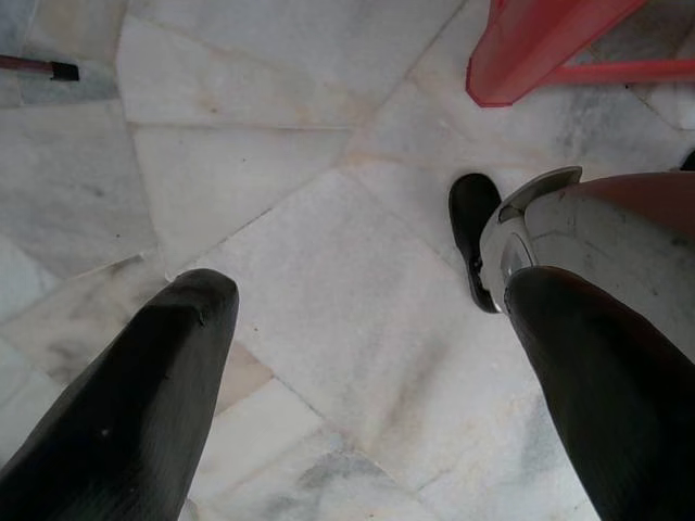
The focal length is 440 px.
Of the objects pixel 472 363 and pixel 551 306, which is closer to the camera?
pixel 551 306

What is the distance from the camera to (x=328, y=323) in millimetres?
662

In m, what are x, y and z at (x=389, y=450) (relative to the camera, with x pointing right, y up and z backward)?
(0.060, -0.303, -0.688)

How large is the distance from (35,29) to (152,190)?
11.02 inches

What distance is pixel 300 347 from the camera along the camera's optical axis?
674mm

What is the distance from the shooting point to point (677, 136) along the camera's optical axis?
563 millimetres

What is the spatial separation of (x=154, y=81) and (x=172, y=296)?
2.151 ft

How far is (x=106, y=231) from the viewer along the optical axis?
2.230ft

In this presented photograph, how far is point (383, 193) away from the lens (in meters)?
0.619

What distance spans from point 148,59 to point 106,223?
252 mm

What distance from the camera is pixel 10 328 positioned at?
2.427 feet

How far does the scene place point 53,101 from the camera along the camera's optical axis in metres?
0.652

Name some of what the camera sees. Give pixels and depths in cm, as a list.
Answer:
- marble floor [304,282]: 65.6 cm

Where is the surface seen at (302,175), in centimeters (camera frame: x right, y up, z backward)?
(-7.0, 11.8, -62.8)

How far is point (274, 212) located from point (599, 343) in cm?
59.7

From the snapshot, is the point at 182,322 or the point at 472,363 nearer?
the point at 182,322

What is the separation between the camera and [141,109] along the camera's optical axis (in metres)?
0.638

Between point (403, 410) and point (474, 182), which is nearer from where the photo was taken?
point (474, 182)
